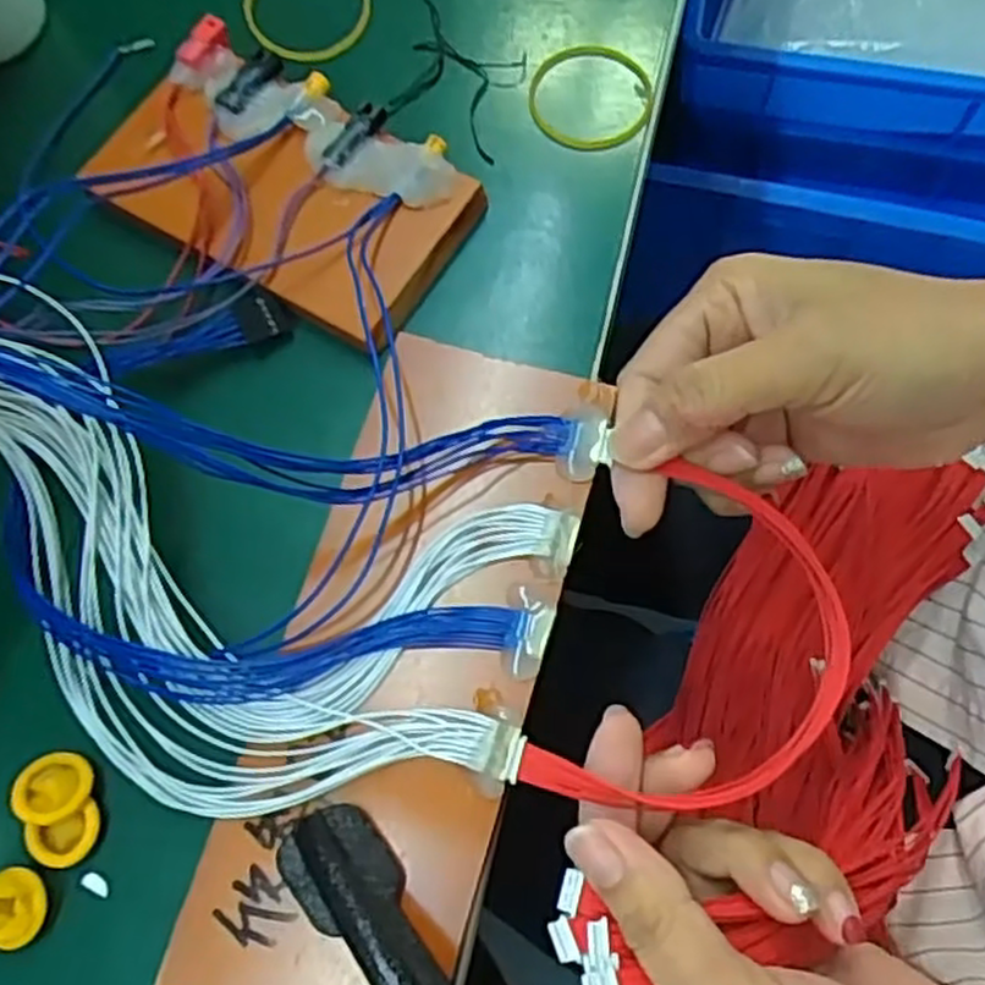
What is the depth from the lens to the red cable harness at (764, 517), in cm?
26.8
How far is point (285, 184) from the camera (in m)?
0.293
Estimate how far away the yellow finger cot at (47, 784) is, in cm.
25.2
